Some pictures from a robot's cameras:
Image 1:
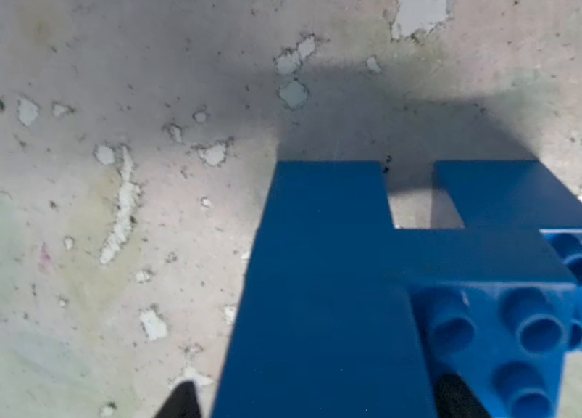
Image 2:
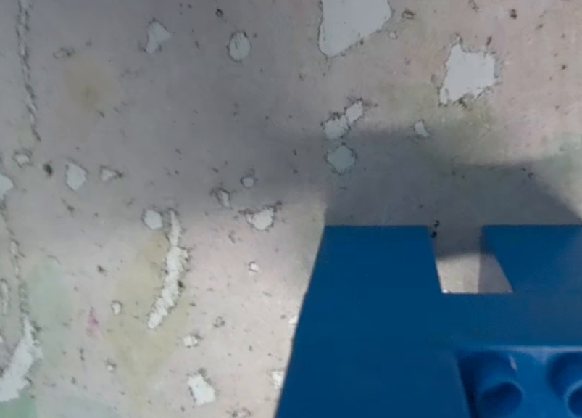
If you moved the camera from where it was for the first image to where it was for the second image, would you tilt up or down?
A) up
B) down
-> A) up
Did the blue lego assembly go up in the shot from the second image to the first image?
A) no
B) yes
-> B) yes
